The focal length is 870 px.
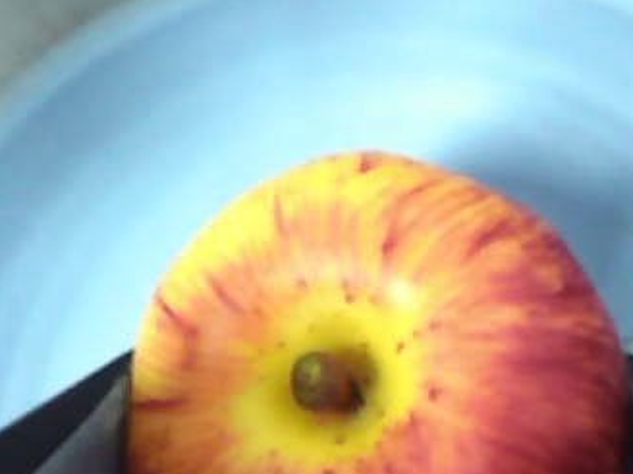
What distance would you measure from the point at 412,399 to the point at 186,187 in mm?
104

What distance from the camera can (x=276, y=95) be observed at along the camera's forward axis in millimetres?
186

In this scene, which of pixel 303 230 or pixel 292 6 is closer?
pixel 303 230

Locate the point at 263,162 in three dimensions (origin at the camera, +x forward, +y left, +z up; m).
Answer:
(0.191, 0.012, 0.016)

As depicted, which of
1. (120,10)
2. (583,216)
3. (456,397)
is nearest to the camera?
(456,397)

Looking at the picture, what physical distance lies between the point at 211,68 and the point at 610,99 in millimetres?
82

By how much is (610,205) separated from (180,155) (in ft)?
0.302

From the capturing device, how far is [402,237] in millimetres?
109

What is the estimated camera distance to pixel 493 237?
109mm

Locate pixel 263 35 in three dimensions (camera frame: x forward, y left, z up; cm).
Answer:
(17.8, 1.1, 4.1)

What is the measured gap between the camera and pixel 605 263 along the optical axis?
0.172 metres

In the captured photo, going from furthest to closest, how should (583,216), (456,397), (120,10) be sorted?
1. (120,10)
2. (583,216)
3. (456,397)

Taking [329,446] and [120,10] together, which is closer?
[329,446]

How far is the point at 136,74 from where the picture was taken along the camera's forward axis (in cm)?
18.0

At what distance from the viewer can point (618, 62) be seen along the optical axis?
0.161m

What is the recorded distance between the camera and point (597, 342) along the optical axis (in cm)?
10.8

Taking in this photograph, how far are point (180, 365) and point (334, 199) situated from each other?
0.094ft

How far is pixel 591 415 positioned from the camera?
10.4 cm

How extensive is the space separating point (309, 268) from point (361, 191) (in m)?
0.013

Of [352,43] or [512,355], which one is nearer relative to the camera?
[512,355]

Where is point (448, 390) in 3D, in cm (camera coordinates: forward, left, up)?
(10.2, -1.6, -1.8)

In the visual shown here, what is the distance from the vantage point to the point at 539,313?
10.5 cm

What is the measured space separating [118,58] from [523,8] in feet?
0.265
